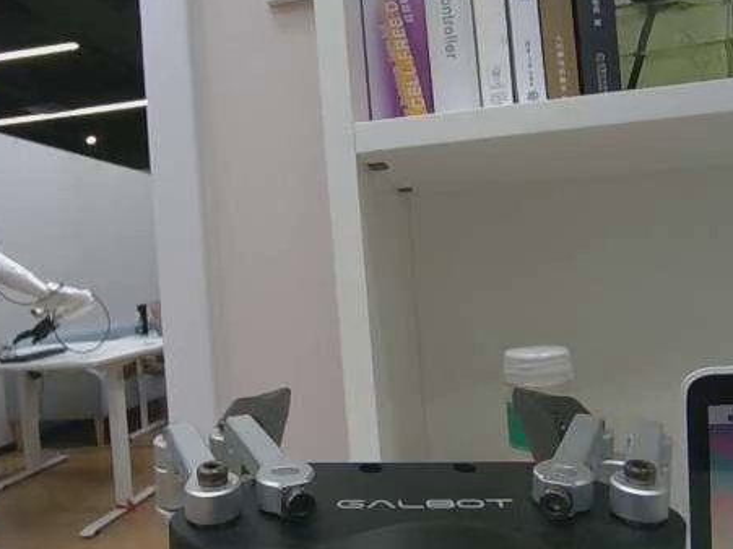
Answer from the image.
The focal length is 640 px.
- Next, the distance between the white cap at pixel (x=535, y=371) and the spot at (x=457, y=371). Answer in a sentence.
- In the real scene, the white cap at pixel (x=535, y=371) and the spot at (x=457, y=371) are separated by 22.9 cm, point to point.
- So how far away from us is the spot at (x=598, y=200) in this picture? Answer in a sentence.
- The picture puts the spot at (x=598, y=200) at a depth of 57.0 cm.
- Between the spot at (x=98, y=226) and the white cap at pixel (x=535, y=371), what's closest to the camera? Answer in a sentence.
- Between the spot at (x=98, y=226) and the white cap at pixel (x=535, y=371), the one more in the foreground is the white cap at pixel (x=535, y=371).
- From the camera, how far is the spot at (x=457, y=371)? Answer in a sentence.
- The distance between the lens and the spot at (x=457, y=371) is 59.7 cm.
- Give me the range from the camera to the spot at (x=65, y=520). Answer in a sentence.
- The spot at (x=65, y=520) lies at roughly 291.8 cm from the camera.
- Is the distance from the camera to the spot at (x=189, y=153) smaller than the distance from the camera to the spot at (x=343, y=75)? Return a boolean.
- False
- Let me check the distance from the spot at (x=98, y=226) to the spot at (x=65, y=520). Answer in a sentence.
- The real-world distance between the spot at (x=98, y=226) and the spot at (x=65, y=520) is approximately 282.8 cm.
